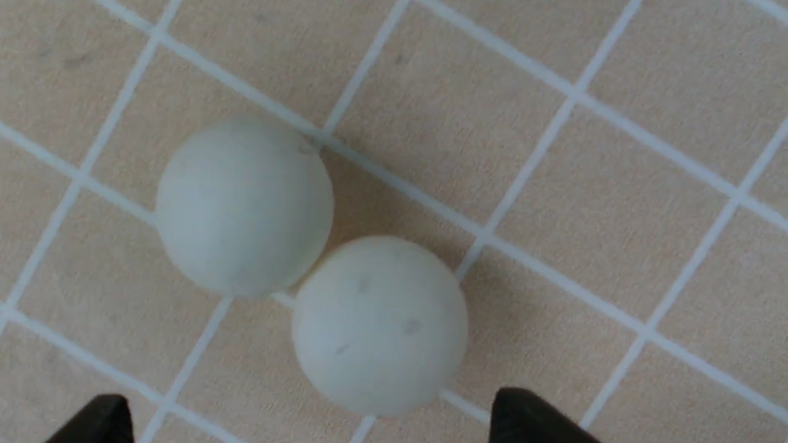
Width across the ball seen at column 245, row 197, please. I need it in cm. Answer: 3.7
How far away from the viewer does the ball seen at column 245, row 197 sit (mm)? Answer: 151
